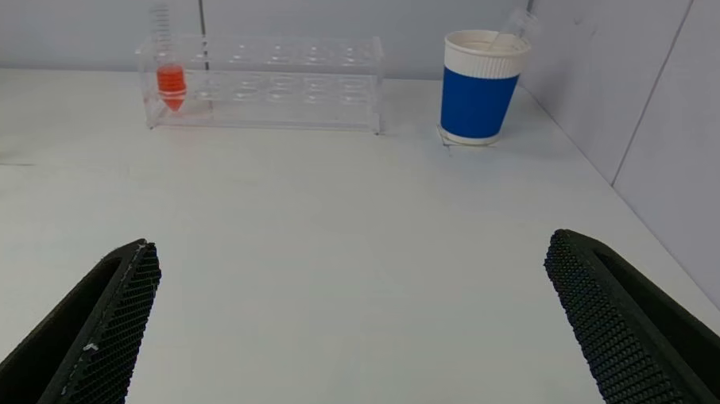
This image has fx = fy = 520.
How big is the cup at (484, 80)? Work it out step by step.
Actual size ≈ 10.9 cm
Endpoints: (481, 144), (488, 30)
Size in pixels = √((488 − 481)² + (144 − 30)²) = 114 px
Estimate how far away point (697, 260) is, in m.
0.347
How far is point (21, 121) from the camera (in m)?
0.536
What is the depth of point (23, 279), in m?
0.335
